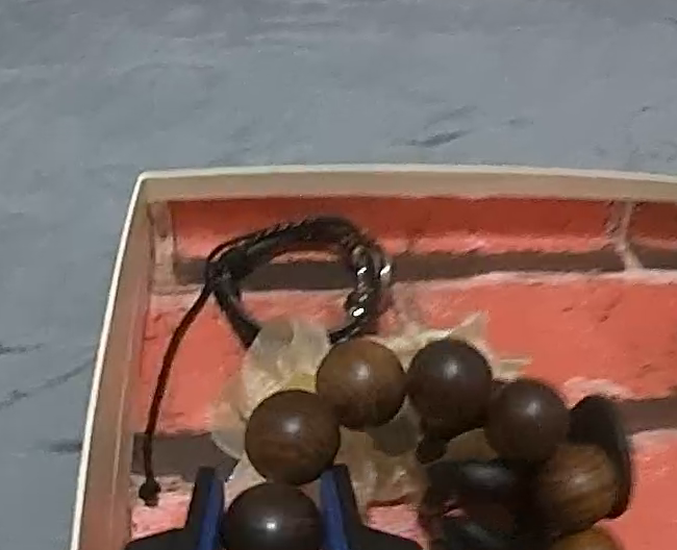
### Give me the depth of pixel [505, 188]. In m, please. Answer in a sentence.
The z-distance from the camera to pixel [505, 188] is 0.260 m.

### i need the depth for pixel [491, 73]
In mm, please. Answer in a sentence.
From where the picture was taken, pixel [491, 73] is about 424 mm away.

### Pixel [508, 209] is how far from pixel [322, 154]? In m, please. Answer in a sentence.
The vector from pixel [322, 154] to pixel [508, 209] has a length of 0.102 m.

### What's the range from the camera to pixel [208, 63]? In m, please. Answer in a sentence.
The range from the camera to pixel [208, 63] is 0.409 m.

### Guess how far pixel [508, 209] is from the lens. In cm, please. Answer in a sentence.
Measured from the camera, pixel [508, 209] is 26.6 cm away.

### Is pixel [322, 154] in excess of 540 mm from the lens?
No

